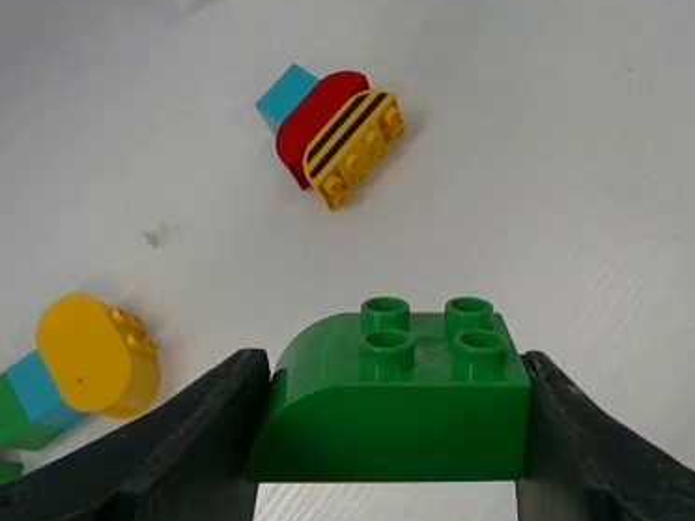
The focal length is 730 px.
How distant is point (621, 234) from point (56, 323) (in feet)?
0.929

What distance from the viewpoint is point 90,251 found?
41.6 centimetres

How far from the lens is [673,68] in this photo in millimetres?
381

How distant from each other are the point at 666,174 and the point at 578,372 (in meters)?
0.113

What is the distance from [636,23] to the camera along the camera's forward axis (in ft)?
1.292

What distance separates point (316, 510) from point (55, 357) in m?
0.146

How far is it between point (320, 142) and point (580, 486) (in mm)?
306

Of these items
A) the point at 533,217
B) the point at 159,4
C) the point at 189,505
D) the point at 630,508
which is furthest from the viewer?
the point at 159,4

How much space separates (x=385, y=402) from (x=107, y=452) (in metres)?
0.043

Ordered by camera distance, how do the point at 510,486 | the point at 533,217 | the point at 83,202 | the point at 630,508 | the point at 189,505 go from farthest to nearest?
the point at 83,202 > the point at 533,217 > the point at 510,486 > the point at 189,505 > the point at 630,508

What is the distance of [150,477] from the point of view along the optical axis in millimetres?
86

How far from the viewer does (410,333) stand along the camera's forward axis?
13.5cm

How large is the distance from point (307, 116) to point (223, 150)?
0.213 feet

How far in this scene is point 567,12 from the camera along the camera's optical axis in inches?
15.93

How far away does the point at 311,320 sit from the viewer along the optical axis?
1.233ft

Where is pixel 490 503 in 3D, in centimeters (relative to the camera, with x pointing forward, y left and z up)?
(32.9, -6.6, -11.2)

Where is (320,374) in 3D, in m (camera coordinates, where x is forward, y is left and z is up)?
(0.121, 0.004, -0.019)

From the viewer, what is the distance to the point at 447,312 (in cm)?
13.7

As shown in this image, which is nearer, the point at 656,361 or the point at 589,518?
the point at 589,518

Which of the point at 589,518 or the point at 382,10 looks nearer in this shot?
the point at 589,518

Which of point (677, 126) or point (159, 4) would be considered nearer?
point (677, 126)

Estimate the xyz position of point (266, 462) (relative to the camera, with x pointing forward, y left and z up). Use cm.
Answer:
(12.1, 1.3, -3.3)

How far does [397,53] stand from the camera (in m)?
0.418
